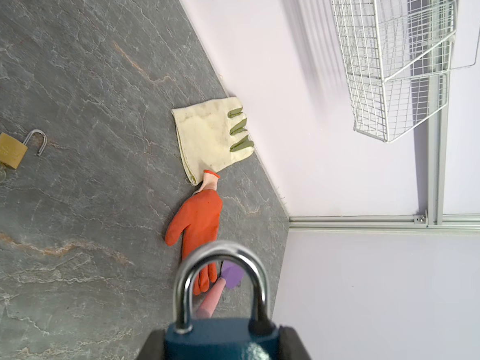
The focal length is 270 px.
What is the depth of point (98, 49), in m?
0.359
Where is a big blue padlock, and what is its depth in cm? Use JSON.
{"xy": [220, 353], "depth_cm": 8.0}
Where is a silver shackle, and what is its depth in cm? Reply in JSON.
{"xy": [223, 249], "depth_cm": 8.9}
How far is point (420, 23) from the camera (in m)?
0.428
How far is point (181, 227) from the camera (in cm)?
44.7
